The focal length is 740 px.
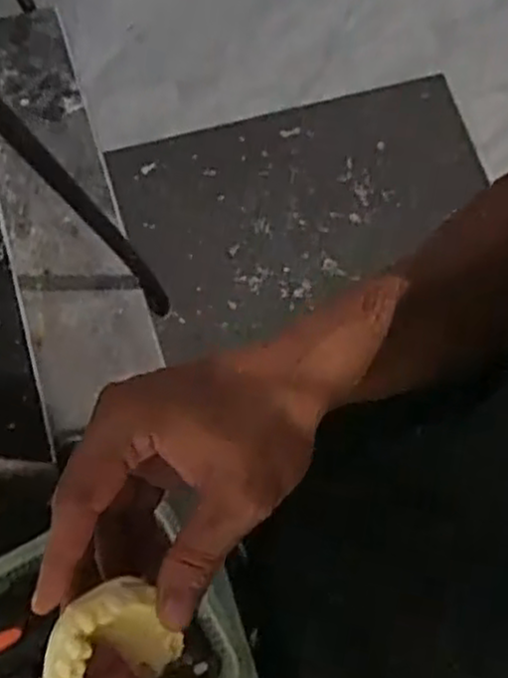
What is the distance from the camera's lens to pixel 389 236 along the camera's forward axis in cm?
161.0

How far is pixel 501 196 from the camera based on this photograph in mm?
413

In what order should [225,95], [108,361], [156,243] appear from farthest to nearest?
[225,95]
[156,243]
[108,361]

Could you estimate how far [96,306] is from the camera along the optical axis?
1.792ft

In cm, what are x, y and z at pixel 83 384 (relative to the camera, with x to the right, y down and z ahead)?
(-12.4, 3.3, 52.5)

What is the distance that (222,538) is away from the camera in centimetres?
29.9

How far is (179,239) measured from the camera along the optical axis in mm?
1523

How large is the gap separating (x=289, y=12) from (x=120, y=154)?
50.4 cm

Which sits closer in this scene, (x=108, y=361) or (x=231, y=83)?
(x=108, y=361)

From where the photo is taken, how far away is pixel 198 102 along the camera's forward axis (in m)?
1.660

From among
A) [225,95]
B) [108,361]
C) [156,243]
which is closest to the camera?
[108,361]

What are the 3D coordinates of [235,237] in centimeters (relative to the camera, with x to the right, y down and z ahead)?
(-4.4, -20.2, 154.5)

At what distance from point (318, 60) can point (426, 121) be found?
0.894 feet

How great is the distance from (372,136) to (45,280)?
1292 millimetres

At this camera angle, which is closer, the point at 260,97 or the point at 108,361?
the point at 108,361

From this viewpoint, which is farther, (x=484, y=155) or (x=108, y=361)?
(x=484, y=155)

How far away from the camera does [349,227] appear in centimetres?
160.4

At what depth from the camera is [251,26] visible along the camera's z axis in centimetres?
171.9

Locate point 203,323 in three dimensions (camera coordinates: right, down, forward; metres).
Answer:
(-0.106, -0.029, 1.507)

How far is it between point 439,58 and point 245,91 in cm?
43.3

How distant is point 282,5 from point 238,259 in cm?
60.8

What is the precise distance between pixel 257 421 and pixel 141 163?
53.88 inches

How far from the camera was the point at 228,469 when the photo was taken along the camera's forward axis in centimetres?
30.0
